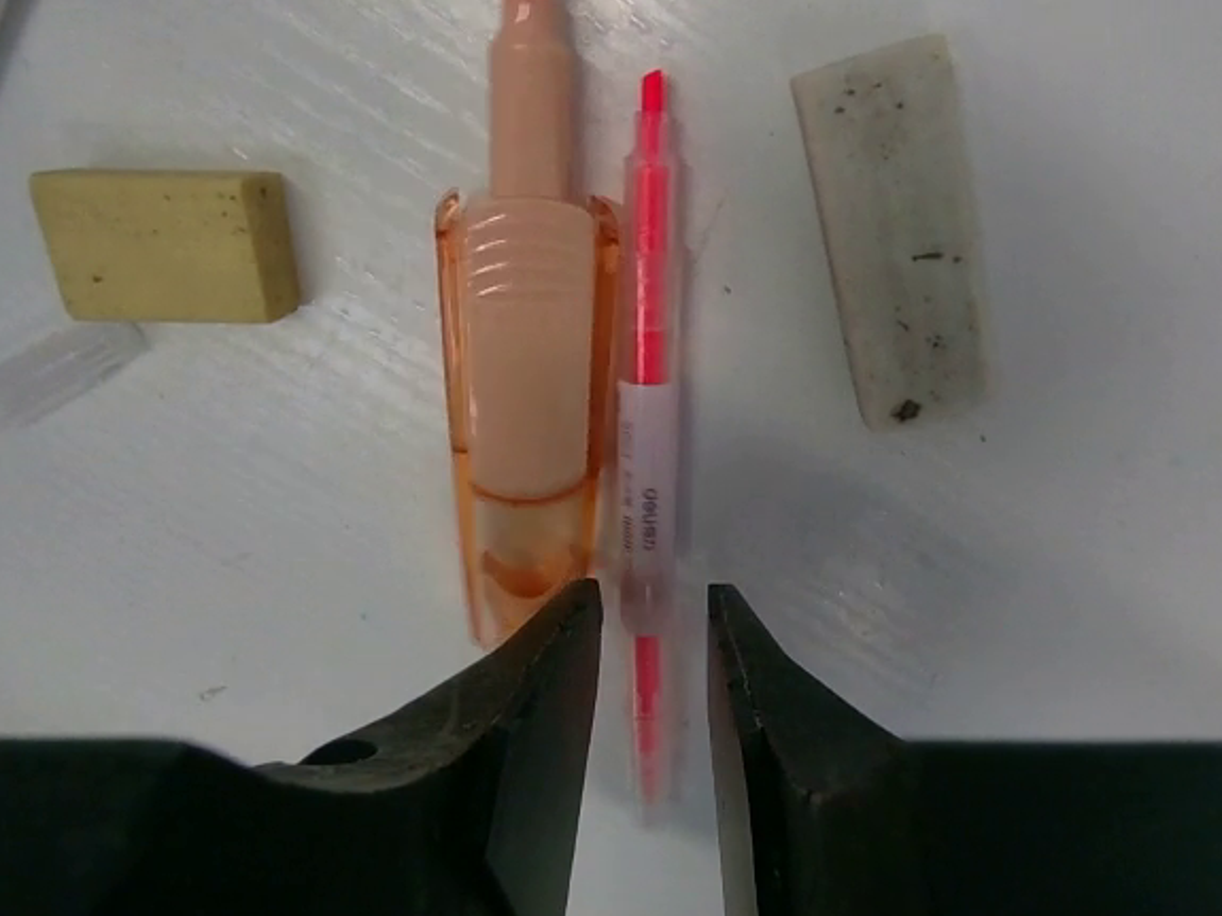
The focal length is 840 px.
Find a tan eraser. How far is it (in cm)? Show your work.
Pixel: (145, 245)
Opposite edges: (164, 173), (164, 319)
Apparent size = 319 - 173 = 146 px
Actual size ≈ 2.2 cm
Depth = focal length × actual size / apparent size = 840 × 2.2 / 146 = 12.7 cm
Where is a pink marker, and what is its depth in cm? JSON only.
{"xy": [647, 475], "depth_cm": 14.4}
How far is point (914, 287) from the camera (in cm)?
12.3
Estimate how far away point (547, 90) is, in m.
0.120
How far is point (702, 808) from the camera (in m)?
0.183
